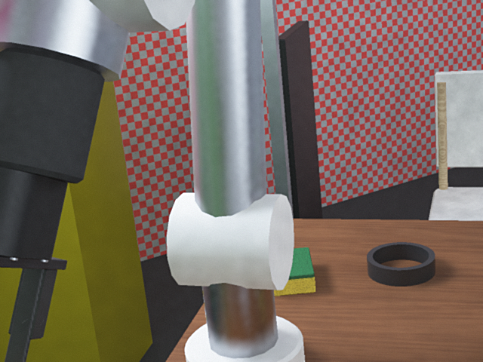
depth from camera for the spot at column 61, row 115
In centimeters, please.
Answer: About 43.2 cm.
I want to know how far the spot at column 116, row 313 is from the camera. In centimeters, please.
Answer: Maybe 253.0 cm.
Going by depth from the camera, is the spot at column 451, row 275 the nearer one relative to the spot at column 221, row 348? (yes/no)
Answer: No.
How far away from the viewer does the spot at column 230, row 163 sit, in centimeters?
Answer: 81.5 cm or so.
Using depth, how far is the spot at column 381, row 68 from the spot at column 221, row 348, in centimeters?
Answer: Roughly 316.2 cm in a straight line.
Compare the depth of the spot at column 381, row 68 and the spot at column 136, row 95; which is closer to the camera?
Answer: The spot at column 136, row 95.
